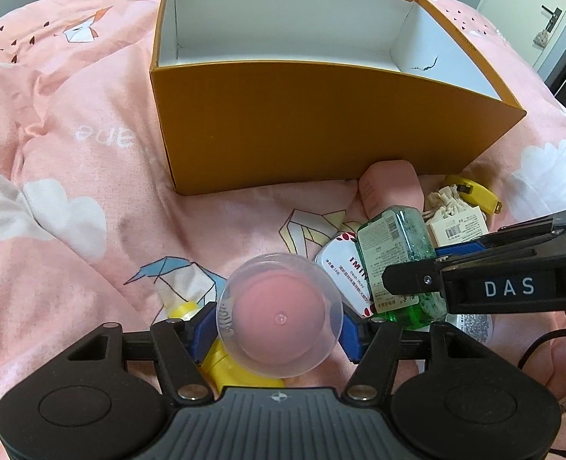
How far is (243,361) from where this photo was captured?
121 millimetres

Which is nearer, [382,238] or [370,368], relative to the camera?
[370,368]

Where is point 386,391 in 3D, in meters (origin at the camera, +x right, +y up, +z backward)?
(0.026, -0.040, -0.061)

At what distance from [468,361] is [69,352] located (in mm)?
118

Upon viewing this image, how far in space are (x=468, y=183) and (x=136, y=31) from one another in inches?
16.37

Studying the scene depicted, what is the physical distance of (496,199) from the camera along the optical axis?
225mm

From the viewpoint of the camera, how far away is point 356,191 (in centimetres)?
23.5

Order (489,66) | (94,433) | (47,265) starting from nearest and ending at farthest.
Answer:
1. (94,433)
2. (47,265)
3. (489,66)

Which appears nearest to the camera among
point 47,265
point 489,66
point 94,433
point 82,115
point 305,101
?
point 94,433

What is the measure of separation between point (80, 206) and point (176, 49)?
0.229m

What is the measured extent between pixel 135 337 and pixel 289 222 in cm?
13.9

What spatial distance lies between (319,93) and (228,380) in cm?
16.3

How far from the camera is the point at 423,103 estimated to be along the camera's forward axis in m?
0.159

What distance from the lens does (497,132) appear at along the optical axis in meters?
0.205

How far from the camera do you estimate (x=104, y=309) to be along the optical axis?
11.5cm

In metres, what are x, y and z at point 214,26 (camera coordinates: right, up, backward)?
(-0.078, 0.238, -0.267)

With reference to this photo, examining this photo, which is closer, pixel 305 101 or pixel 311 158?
pixel 305 101

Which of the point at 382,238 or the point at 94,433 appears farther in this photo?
the point at 382,238

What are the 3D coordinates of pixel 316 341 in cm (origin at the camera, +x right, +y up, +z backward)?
(1.5, -5.0, -12.4)

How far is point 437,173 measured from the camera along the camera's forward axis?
0.265m

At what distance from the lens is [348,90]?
0.465 feet

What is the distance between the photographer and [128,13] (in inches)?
12.15

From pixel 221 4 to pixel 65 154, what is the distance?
230mm
